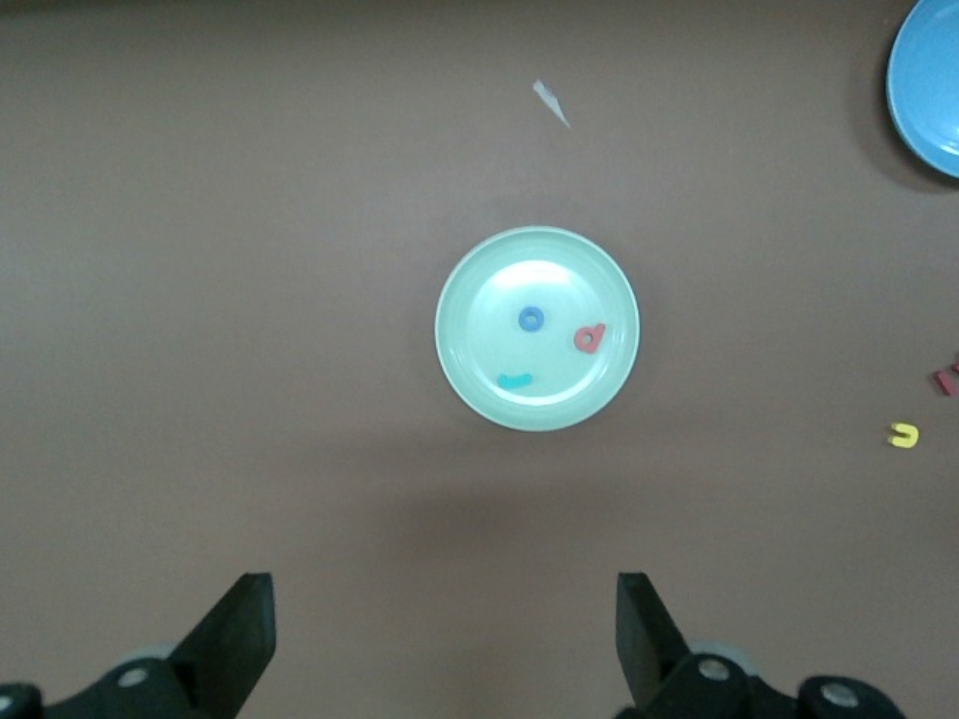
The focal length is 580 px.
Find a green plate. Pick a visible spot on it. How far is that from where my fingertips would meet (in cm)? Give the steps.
Where the fingertips would meet: pixel (447, 585), depth ≈ 16.4 cm
Green plate: pixel (537, 313), depth ≈ 58.0 cm
Forward = object depth − fingertip depth = 58.0 − 16.4 = 41.6 cm
Right of the fingertips ≈ 6.3 cm
Down from the fingertips ≈ -11.4 cm
Total distance = √(forward² + right² + down²) = √(41.6² + 6.3² + (-11.4)²) = 43.6 cm
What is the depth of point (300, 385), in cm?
59.6
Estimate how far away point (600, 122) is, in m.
0.565
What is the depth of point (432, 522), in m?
0.608
